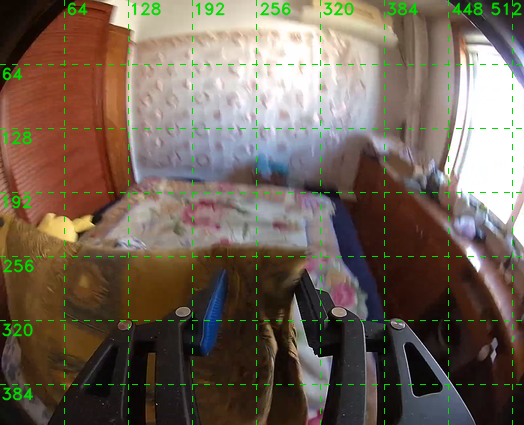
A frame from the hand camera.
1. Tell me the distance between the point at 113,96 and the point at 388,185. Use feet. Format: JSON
{"result_ft": 8}
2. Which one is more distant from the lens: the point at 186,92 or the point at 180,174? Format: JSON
{"result": "point at 180,174"}
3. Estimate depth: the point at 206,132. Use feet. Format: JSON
{"result_ft": 6}
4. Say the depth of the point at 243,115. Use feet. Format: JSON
{"result_ft": 5}
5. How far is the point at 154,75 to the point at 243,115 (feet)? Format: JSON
{"result_ft": 3}
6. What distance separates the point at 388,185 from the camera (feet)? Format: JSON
{"result_ft": 4}
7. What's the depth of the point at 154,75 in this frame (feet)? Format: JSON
{"result_ft": 5}
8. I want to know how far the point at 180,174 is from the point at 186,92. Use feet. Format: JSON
{"result_ft": 3}
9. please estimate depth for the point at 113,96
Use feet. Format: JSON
{"result_ft": 4}
